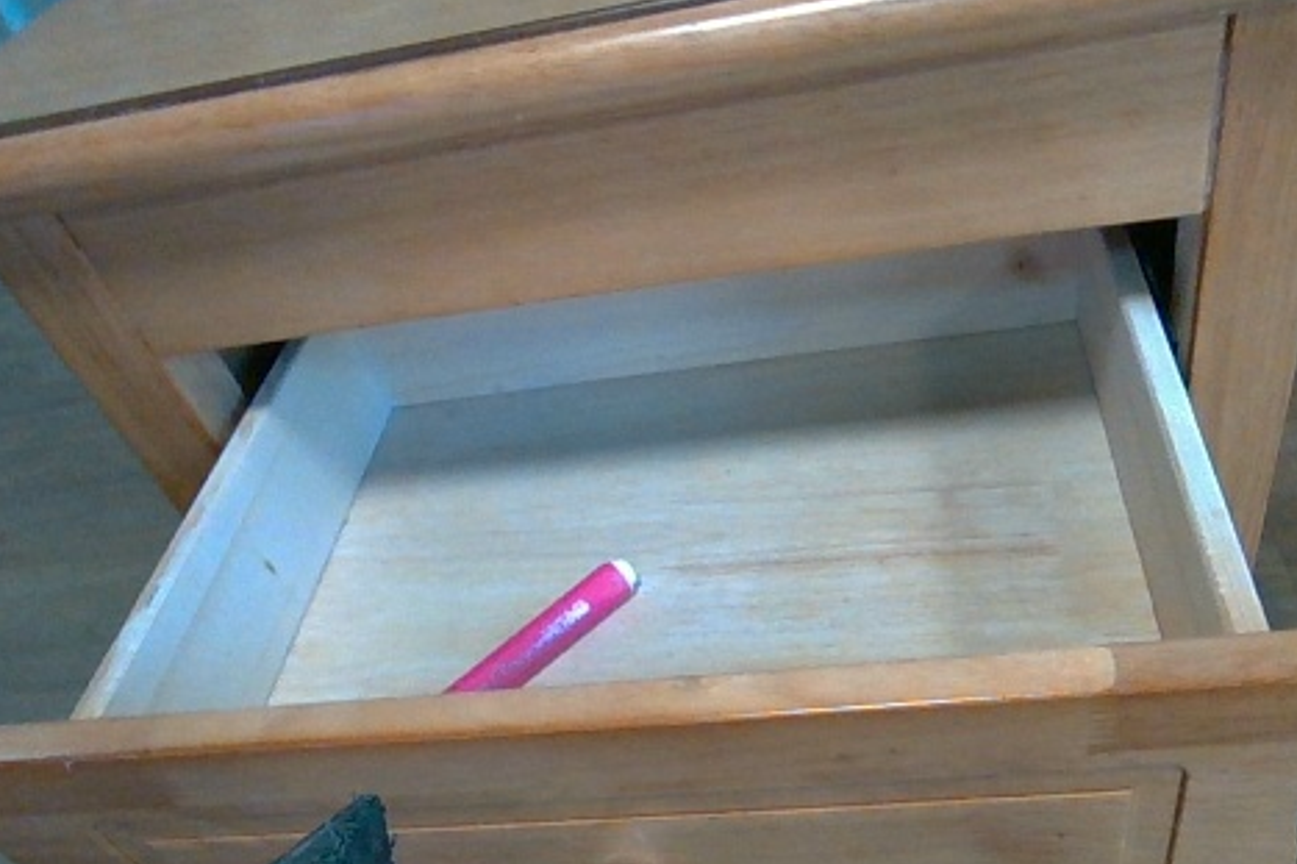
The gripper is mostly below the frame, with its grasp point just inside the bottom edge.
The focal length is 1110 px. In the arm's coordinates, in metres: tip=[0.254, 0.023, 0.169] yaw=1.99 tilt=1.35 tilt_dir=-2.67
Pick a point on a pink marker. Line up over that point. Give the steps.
Pink marker: pixel (545, 629)
Going straight down, the gripper lands: below the image
Offset right in the image: about -0.123 m
Offset up in the image: about 0.229 m
Image right, in the arm's axes = (cos(yaw), sin(yaw)) = (cos(1.99), sin(1.99)) = (-0.407, 0.913)
Image up, in the arm's axes = (-sin(yaw), cos(yaw)) = (-0.913, -0.407)
Move = offset right * image right + offset up * image up = -0.123 * (-0.407, 0.913) + 0.229 * (-0.913, -0.407) = (-0.159, -0.206) m
Target = tip + move = (0.254, 0.023) + (-0.159, -0.206) = (0.095, -0.183) m
Distance to move = sqrt((-0.159)^2 + (-0.206)^2) = 0.260 m
Already lined up (within 0.02 m)? 0.260 >= 0.02, so no
